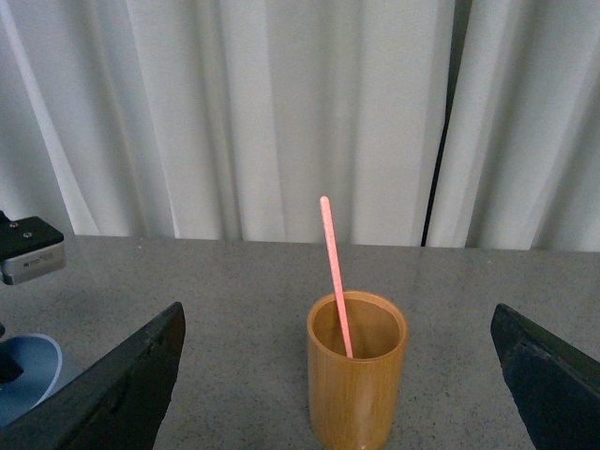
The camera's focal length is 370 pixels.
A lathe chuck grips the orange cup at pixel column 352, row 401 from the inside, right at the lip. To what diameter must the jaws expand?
0.072 m.
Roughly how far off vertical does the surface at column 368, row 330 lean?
2°.
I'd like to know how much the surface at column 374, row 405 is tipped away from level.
89°.
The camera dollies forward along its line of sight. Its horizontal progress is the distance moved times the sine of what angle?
61°.
